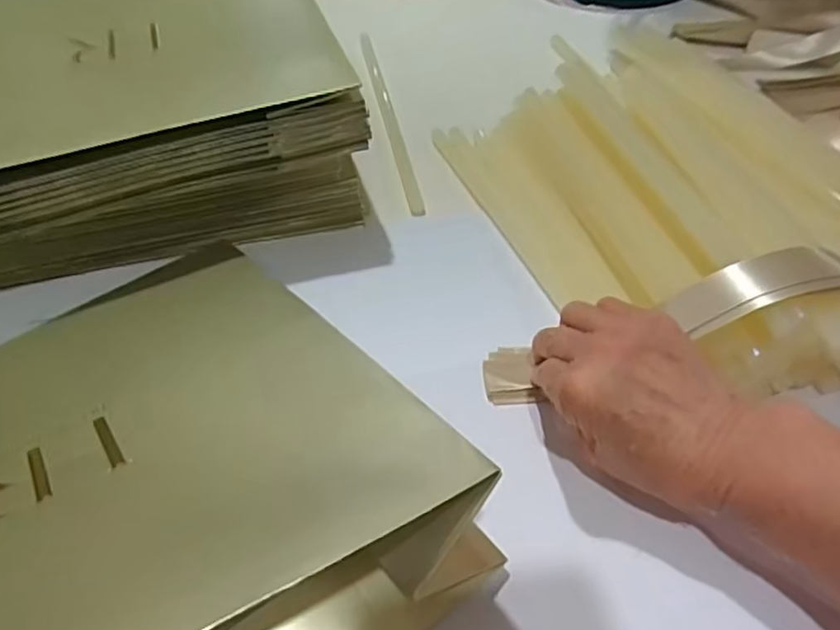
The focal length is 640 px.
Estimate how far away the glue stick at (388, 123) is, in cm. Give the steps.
Endpoints: (363, 32), (420, 216)
Physical span ≈ 17.5 cm
Span in the image = √((420 - 363)² + (216 - 32)²) = 193 px
Depth = focal length × physical span / span in the image = 640 × 17.5 / 193 = 58.0 cm
